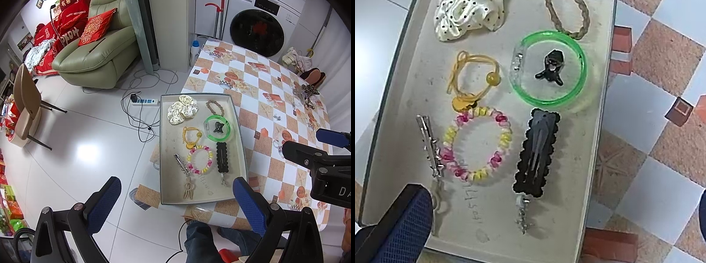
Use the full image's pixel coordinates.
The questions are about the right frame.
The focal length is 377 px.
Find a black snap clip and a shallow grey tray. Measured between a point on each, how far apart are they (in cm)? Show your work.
Black snap clip: at (538, 155), depth ≈ 34.5 cm
Shallow grey tray: at (390, 93), depth ≈ 35.0 cm
Difference in the image plane ≈ 16.1 cm
Depth difference = 35.0 − 34.5 = 0.5 cm
Straight-line distance = √(difference in the image plane² + depth difference²) = √(16.1² + 0.5²) = 16.1 cm
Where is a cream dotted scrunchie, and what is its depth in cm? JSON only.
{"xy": [467, 11], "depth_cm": 33.3}
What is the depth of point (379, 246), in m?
0.08
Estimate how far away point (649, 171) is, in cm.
34.5
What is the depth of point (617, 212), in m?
0.34
